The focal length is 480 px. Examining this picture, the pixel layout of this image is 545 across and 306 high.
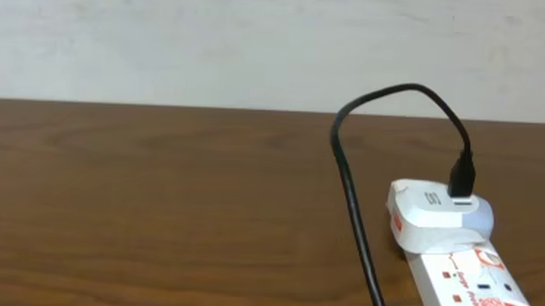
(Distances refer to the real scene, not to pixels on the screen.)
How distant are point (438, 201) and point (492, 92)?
0.347 metres

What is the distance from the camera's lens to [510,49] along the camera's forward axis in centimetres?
59.5

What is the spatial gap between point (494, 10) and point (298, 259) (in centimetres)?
41.2

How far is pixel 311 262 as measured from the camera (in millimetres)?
359

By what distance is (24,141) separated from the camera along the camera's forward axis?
1.743ft

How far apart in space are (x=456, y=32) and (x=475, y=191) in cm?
22.2

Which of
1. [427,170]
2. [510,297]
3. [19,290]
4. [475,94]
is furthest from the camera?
[475,94]

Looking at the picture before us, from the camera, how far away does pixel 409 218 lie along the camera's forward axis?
13.19 inches

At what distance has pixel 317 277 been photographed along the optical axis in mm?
344

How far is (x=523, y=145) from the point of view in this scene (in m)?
0.560

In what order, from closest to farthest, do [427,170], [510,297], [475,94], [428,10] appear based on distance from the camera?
[510,297]
[427,170]
[428,10]
[475,94]

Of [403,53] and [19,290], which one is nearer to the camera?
[19,290]

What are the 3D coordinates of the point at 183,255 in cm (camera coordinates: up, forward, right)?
(-7.9, 36.4, -6.8)

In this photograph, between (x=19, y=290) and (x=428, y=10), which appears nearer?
(x=19, y=290)

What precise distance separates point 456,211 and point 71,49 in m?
0.486

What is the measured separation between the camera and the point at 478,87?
2.023ft

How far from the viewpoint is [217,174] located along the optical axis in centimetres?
47.4

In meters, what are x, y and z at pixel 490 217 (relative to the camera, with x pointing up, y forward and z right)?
(-0.047, 0.338, 0.158)

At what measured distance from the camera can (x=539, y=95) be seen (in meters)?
0.622

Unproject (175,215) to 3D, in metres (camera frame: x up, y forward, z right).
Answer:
(-0.055, 0.411, -0.084)

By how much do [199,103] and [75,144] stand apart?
0.166 m

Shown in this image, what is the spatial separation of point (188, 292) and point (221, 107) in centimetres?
33.3

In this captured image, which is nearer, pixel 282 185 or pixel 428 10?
pixel 282 185
